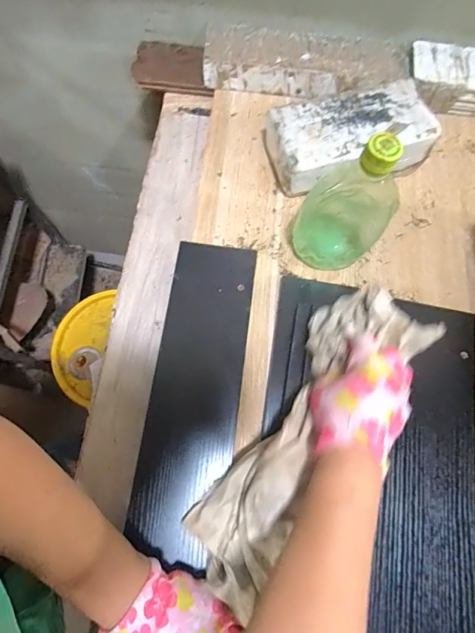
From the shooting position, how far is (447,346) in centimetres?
42.6

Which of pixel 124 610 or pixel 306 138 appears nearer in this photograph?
pixel 124 610

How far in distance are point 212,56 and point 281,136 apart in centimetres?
16.4

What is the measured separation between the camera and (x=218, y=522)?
0.357 m

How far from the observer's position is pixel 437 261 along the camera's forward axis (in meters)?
0.488

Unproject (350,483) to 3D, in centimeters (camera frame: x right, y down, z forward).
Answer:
(8.5, 12.6, 28.1)

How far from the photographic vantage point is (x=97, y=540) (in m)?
0.303

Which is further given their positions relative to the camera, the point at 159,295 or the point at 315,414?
the point at 159,295

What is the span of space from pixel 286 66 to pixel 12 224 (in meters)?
0.669

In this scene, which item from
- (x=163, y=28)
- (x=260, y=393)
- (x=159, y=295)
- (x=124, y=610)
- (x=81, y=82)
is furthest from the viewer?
(x=81, y=82)

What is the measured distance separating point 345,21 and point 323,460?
0.571 meters

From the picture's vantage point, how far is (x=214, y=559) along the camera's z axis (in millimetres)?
354

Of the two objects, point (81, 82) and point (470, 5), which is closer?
point (470, 5)

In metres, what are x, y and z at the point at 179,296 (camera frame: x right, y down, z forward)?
(-0.070, -0.024, 0.446)

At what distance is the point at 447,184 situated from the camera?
1.694 feet

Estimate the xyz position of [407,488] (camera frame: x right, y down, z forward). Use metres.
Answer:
(0.172, 0.175, 0.381)

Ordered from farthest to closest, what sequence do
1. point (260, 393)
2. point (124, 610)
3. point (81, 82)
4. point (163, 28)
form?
1. point (81, 82)
2. point (163, 28)
3. point (260, 393)
4. point (124, 610)

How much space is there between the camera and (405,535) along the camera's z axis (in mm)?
369

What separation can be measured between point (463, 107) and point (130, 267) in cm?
52.2

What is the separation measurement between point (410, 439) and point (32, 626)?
0.383 meters

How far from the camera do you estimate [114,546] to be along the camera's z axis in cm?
31.6

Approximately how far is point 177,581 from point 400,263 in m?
0.432

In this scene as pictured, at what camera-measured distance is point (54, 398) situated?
1.164m
